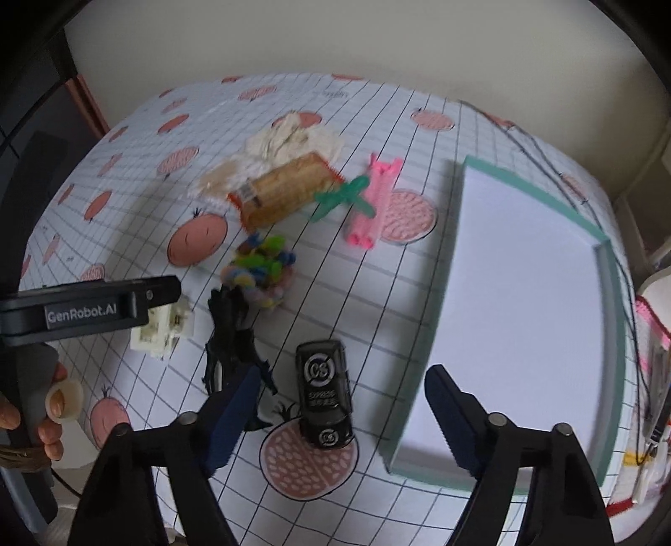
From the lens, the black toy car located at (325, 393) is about 5.9 in away.
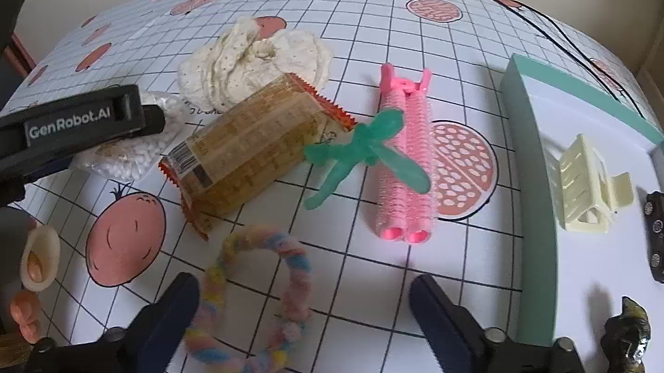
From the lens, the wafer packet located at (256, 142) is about 5.3 in away.
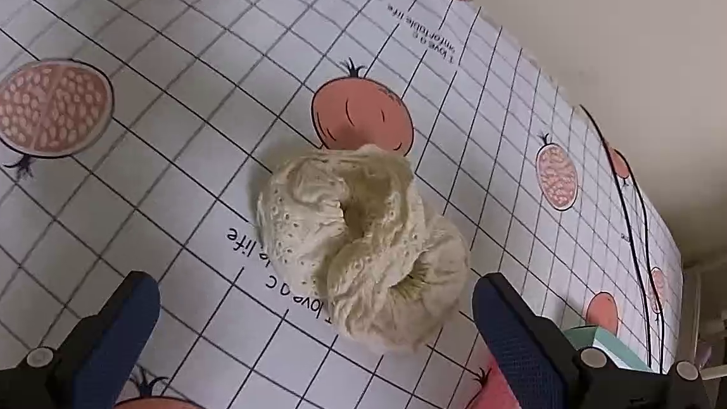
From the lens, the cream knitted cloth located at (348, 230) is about 6.9 in away.
